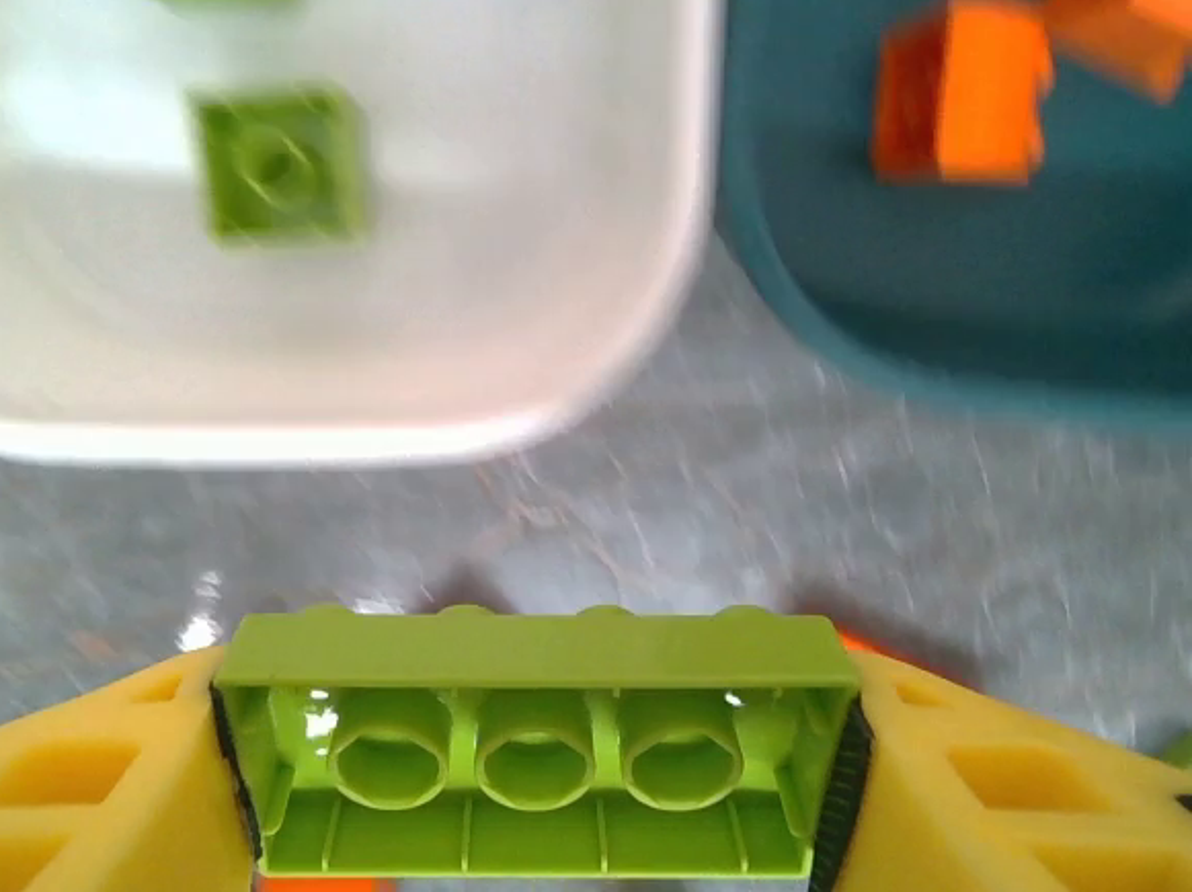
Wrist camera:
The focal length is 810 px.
In this image, is the glossy lime brick near <282, 154> narrower than 2 cm?
=> no
Tell me how far into the scene the white tub sits, measured from the camera. Answer in centimetres. No need to be exact. Number only.
=> 19
distance from camera to the glossy lime brick near <282, 154> in centimetres? No need to be exact. Number only.
=> 17
